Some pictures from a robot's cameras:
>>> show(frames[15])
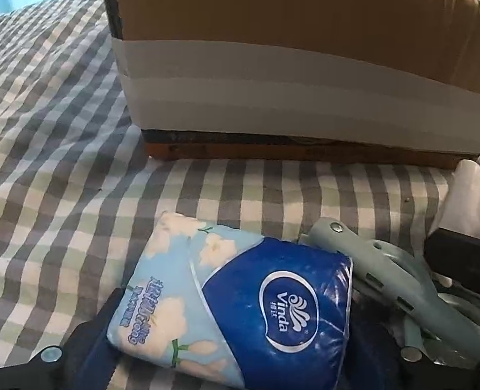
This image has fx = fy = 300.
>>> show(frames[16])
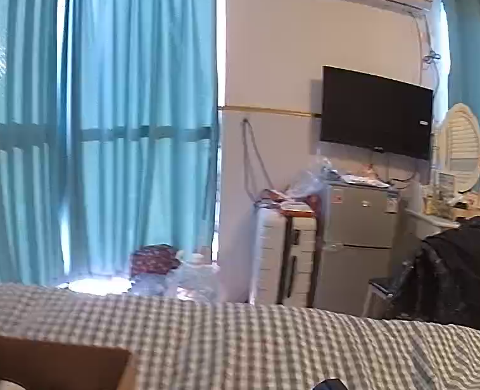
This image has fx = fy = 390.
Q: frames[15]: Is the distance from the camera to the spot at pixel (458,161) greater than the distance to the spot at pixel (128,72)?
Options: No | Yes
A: Yes
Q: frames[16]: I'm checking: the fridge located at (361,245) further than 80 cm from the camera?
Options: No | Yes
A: Yes
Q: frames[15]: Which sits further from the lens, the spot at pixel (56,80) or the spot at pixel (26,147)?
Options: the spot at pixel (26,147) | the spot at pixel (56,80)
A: the spot at pixel (56,80)
